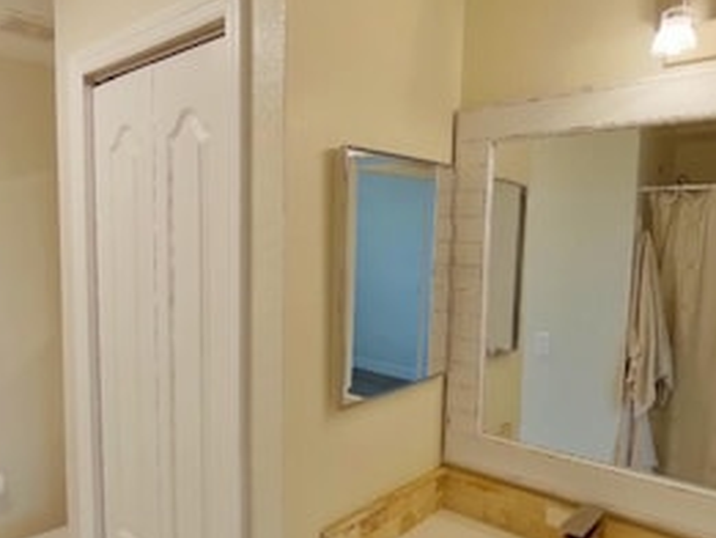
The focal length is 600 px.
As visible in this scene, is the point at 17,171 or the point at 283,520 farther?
the point at 17,171

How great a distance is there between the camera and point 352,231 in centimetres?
122

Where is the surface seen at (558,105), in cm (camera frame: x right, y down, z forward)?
(45, -37, 145)

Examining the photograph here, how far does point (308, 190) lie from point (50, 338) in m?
1.92

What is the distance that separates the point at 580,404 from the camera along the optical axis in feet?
4.84

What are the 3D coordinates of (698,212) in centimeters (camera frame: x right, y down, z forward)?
(70, -11, 133)

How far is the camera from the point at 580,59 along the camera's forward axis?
1431 mm

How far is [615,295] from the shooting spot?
4.74 ft

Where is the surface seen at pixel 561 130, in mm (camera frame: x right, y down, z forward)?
(454, -314, 1449)

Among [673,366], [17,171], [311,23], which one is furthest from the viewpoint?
[17,171]

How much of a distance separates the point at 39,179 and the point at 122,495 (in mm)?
1537

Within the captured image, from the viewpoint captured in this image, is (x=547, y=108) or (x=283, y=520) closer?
(x=283, y=520)

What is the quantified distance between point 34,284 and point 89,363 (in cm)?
110

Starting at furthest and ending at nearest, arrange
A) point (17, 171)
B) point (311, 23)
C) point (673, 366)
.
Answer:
point (17, 171) → point (673, 366) → point (311, 23)

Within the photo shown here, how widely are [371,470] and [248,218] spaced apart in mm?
659

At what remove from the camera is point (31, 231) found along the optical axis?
95.3 inches

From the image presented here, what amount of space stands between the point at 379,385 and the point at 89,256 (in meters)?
0.86

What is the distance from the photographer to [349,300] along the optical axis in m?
1.23

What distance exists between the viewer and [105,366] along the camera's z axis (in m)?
1.56

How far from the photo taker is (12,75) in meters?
2.33

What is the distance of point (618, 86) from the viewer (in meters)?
1.38

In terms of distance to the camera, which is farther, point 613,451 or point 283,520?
point 613,451

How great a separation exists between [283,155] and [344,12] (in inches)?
13.2
